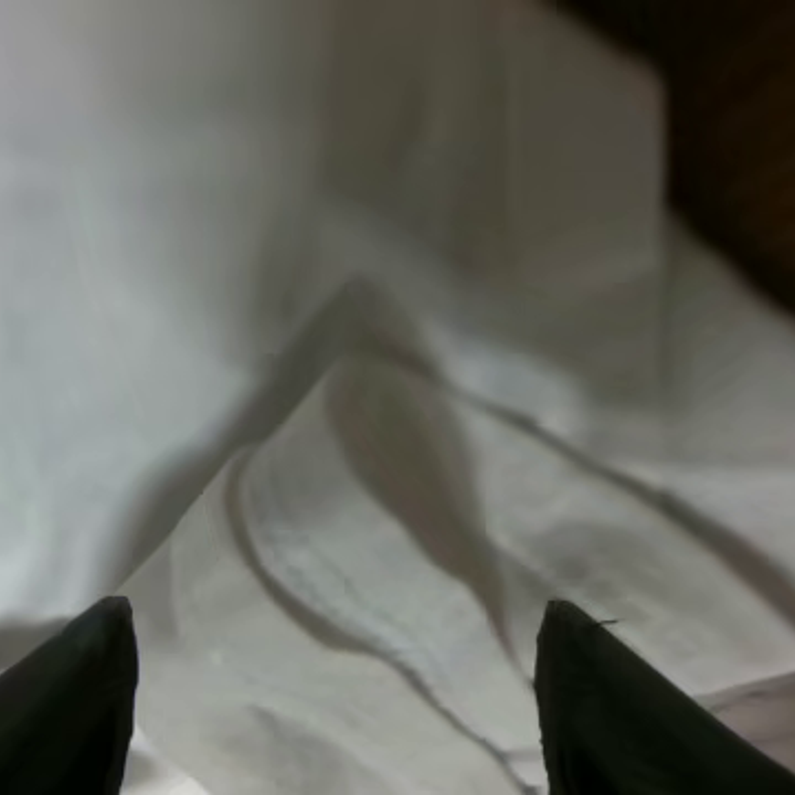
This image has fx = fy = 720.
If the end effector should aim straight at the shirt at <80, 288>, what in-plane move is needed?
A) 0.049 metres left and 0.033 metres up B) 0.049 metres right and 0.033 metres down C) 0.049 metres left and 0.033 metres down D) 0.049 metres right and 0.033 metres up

A

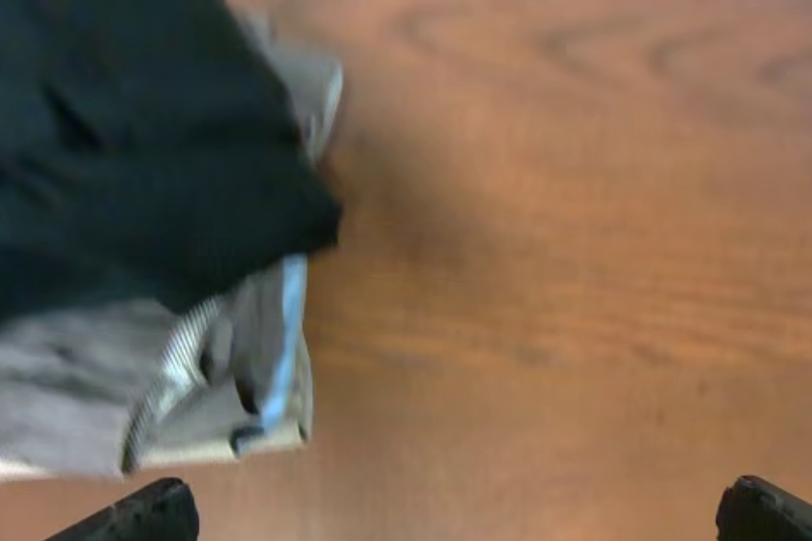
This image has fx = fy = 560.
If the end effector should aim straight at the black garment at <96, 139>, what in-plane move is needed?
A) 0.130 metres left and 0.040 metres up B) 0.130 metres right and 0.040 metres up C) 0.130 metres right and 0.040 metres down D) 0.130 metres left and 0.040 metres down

A

